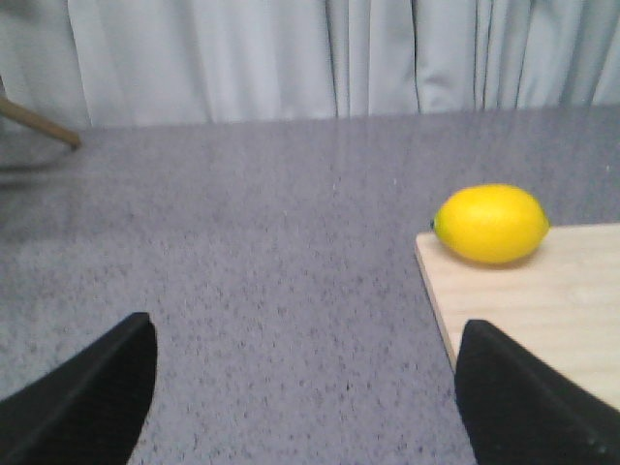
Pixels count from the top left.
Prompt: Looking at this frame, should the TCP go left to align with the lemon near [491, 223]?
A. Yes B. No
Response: B

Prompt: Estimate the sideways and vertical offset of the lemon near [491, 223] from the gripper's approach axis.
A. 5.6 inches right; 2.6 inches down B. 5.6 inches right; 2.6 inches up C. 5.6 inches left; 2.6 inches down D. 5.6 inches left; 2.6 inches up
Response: A

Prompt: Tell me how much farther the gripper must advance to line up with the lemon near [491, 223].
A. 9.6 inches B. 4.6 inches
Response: A

